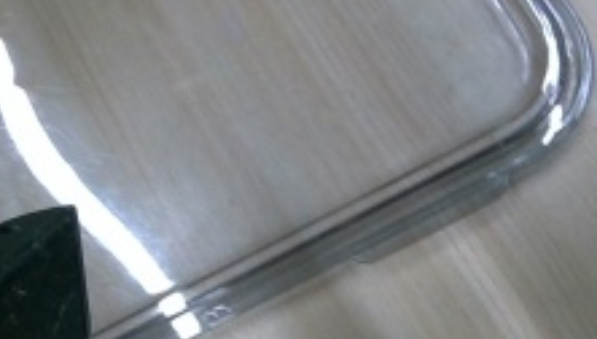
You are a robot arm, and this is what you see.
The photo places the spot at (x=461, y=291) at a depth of 14.3 centimetres.
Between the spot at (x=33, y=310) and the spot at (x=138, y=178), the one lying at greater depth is the spot at (x=138, y=178).
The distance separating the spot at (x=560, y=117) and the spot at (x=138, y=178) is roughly 11.4 centimetres.
